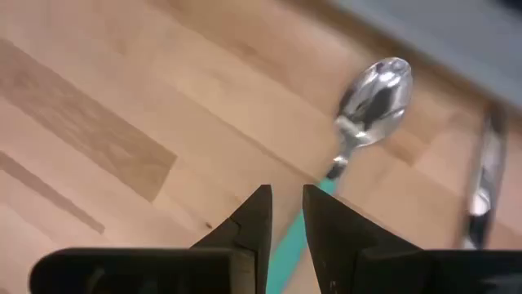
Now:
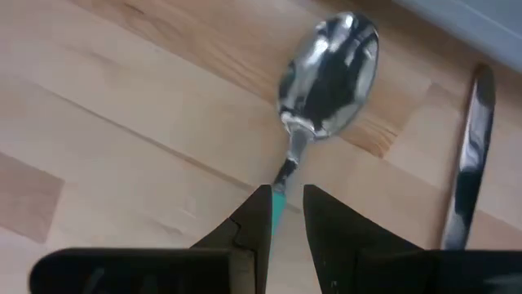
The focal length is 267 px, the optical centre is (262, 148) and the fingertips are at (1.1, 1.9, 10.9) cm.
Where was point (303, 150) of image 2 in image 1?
[351, 153]
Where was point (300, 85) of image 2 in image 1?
[354, 103]
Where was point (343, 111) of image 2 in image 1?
[383, 125]
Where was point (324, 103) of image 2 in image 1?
[370, 117]
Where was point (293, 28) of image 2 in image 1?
[351, 70]
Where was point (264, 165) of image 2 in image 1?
[322, 161]
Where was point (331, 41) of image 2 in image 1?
[378, 74]
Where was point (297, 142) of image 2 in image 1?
[347, 147]
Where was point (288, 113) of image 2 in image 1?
[342, 124]
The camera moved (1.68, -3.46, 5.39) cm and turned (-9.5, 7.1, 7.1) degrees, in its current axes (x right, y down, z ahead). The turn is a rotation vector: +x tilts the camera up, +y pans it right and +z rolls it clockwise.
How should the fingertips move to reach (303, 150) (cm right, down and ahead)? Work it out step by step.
In image 1: (351, 153)
Lens distortion: small
Corrected for the turn = (351, 153) rotated by (9.5, -7.1, -7.1) degrees = (314, 100)
Parallax in y = 100 − 150 = -50 px
Pixels from centre = 100 − 148 = -48 px
Depth = (focal length × move down − pixels from centre × move ahead) ÷ parallax = (267 × (-3.46) − (-48) × 5.39) ÷ (-50) = (-923.82 − (-258.72)) ÷ (-50) = -665.1 ÷ (-50) = 13.3 cm
Right of the camera = (x − centre x) × depth ÷ focal length = (303 − 262) × 13.3 ÷ 267 = 2.0 cm
Down from the camera = (y − centre y) × depth ÷ focal length = (150 − 148) × 13.3 ÷ 267 = 0.1 cm
From the fingertips = (right, down, depth) − fingertips = (2.0, 0.1, 13.3) − (1.1, 1.9, 10.9) = (0.9, -1.8, 2.4) cm
Is that point where the fingertips would close? no
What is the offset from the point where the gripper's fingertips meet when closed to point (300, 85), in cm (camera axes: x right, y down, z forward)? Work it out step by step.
In image 1: (354, 103)
Lens distortion: small
Corrected for the turn = (354, 103) rotated by (9.5, -7.1, -7.1) degrees = (313, 49)
Parallax in y = 49 − 85 = -36 px
Pixels from centre = 49 − 148 = -99 px
Depth = (focal length × move down − pixels from centre × move ahead) ÷ parallax = (267 × (-3.46) − (-99) × 5.39) ÷ (-36) = (-923.82 − (-533.61)) ÷ (-36) = -390.21 ÷ (-36) = 10.8 cm
Right of the camera = (x − centre x) × depth ÷ focal length = (300 − 262) × 10.8 ÷ 267 = 1.5 cm
Down from the camera = (y − centre y) × depth ÷ focal length = (85 − 148) × 10.8 ÷ 267 = -2.5 cm
From the fingertips = (right, down, depth) − fingertips = (1.5, -2.5, 10.8) − (1.1, 1.9, 10.9) = (0.4, -4.4, -0.1) cm
Is that point where the fingertips would close? no
